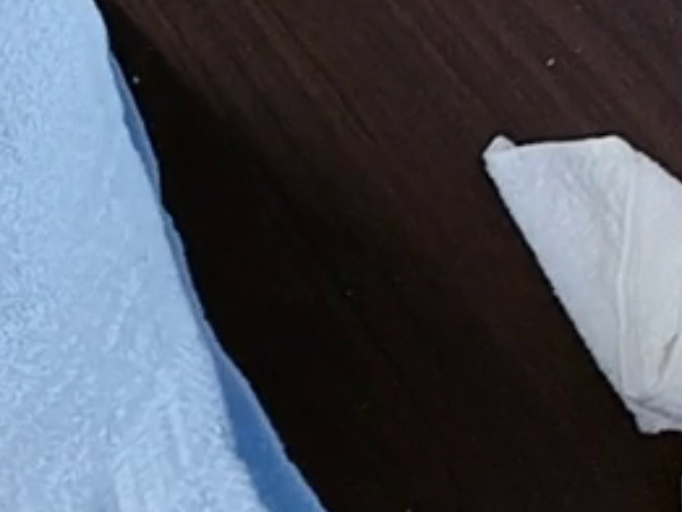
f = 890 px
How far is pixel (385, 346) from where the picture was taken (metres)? 0.282 m
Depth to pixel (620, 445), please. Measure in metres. 0.285 m
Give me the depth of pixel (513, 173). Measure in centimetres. 29.1 cm
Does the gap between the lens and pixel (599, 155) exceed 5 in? Yes
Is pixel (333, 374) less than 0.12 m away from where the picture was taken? No
